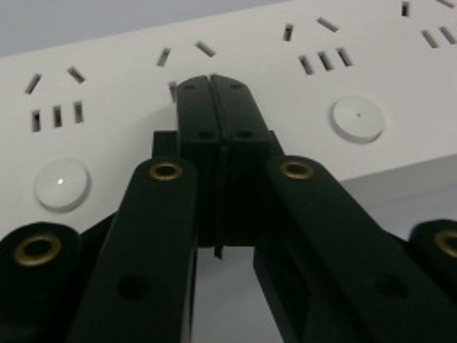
Question: Which side of the image, right or left, is nearer to the white power strip?
Answer: right

Question: If the photo were mistakenly rotated 180 degrees and then flipped top-to-bottom, which side of centre would the round white button seen at (356,117) be on, left or right?
Answer: left

Question: Which direction of camera yaw, left or right, would take the round white button seen at (356,117) farther from the middle of the image?
Answer: left

